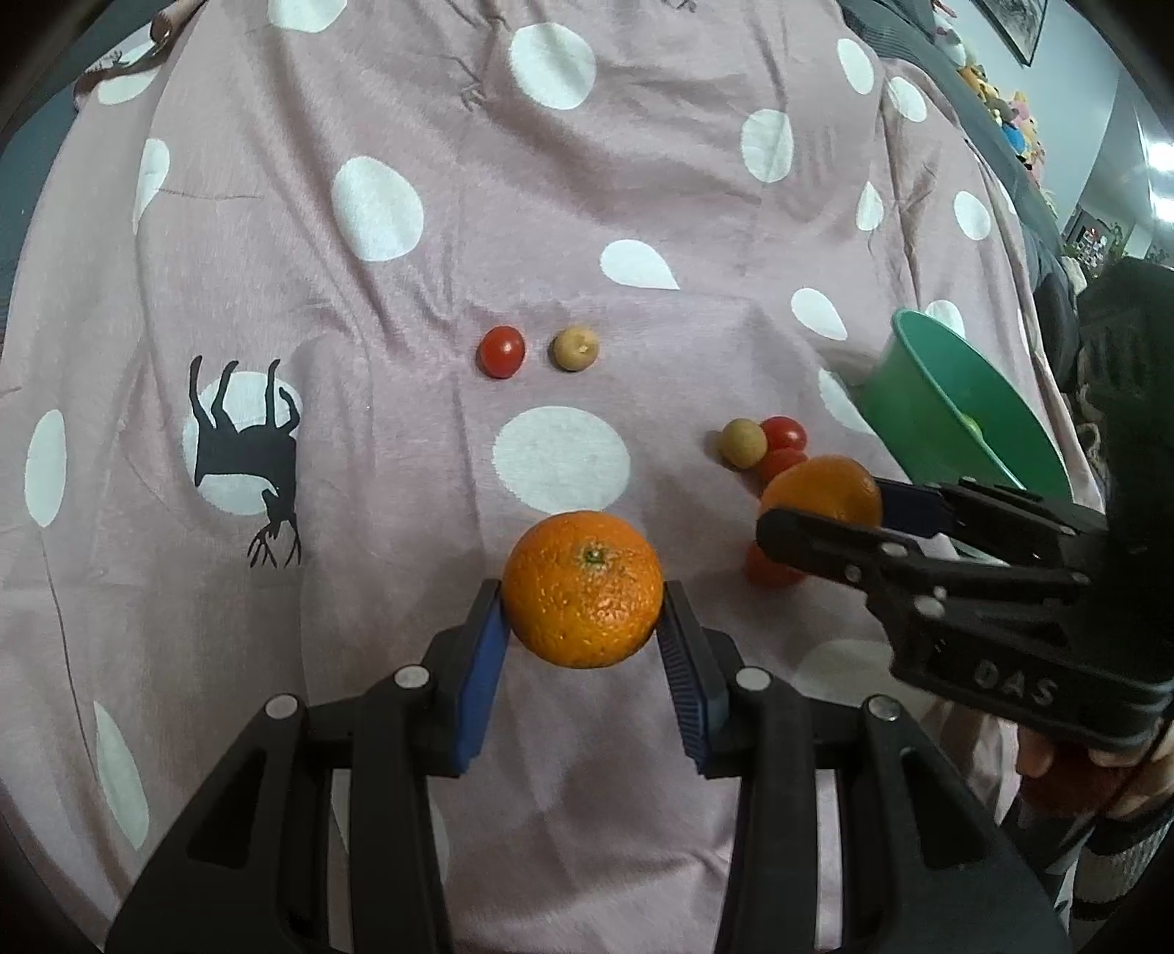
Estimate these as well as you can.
Does a 0.02 metres opening suffice to grasp the orange seen at (x=580, y=581) across its width? Answer yes or no.
Answer: No
How far is it from the green bowl seen at (x=931, y=382) over to the orange seen at (x=580, y=581)? In meters, please. Round it.
Answer: approx 0.23 metres
Which is the more distant of the orange seen at (x=580, y=581) and the green bowl?
Answer: The green bowl, by depth.
How far is the cloth seen at (x=299, y=216) from me, looking through this camera? In meters, please. Round it.
Answer: About 0.18 metres.
